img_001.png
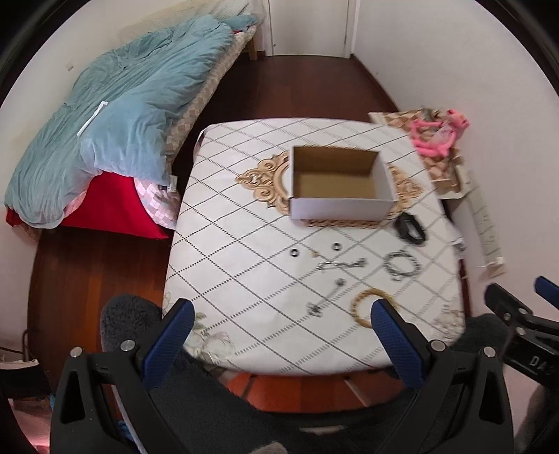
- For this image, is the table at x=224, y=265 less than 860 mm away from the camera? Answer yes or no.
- yes
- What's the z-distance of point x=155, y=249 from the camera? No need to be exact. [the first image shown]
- about 856 mm
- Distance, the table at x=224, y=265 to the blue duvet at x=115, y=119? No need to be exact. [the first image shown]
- about 456 mm
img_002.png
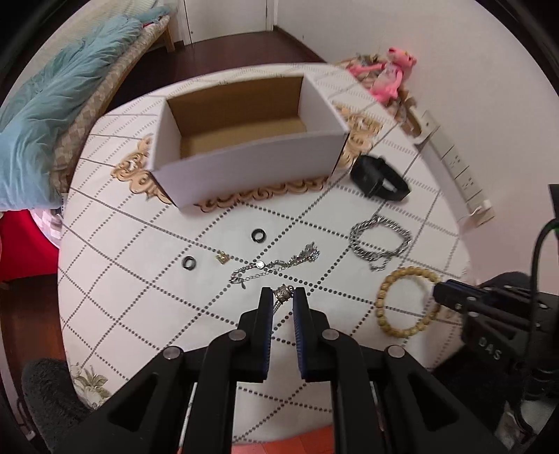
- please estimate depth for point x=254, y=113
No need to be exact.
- about 249 mm
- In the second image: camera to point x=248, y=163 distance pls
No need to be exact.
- about 180 mm
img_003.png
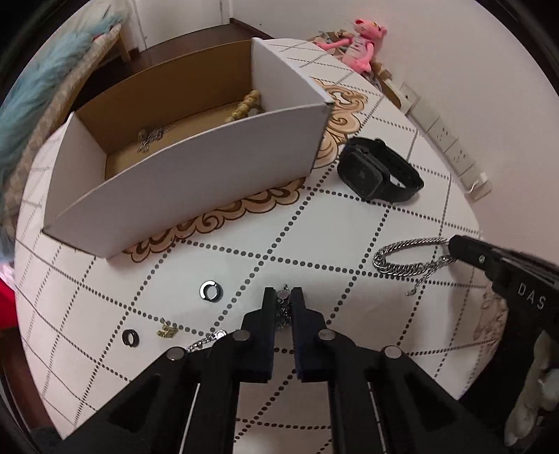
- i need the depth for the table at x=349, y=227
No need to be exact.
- about 149 mm
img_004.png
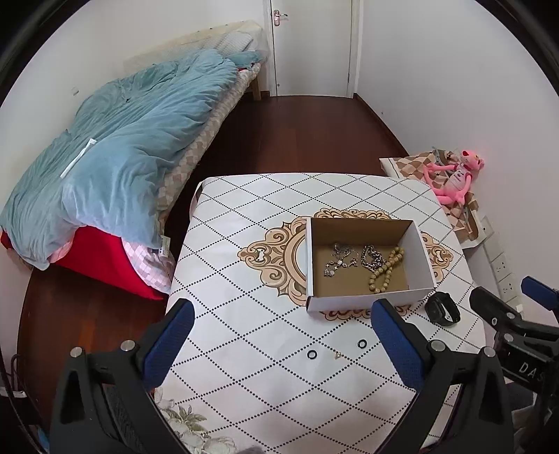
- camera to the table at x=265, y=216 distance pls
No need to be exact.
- about 403 mm
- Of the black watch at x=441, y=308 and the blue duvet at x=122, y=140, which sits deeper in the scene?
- the blue duvet
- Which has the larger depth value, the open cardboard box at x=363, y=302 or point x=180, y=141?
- point x=180, y=141
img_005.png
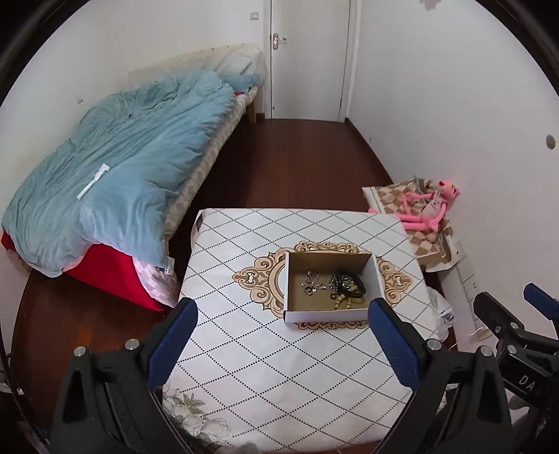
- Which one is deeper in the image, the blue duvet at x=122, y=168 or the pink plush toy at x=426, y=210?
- the pink plush toy
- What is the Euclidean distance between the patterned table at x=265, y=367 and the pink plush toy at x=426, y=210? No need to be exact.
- about 911 mm
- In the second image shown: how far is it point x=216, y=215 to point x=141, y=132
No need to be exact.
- about 219 mm
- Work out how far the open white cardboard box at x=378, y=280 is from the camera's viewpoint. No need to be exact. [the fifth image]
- about 367 mm
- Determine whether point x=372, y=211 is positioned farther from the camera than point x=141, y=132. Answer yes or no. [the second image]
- no
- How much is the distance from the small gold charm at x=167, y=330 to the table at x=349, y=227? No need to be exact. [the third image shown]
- about 144 mm
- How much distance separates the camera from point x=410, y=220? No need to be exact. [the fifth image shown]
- about 856 mm
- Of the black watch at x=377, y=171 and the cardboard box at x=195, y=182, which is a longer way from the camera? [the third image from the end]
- the black watch
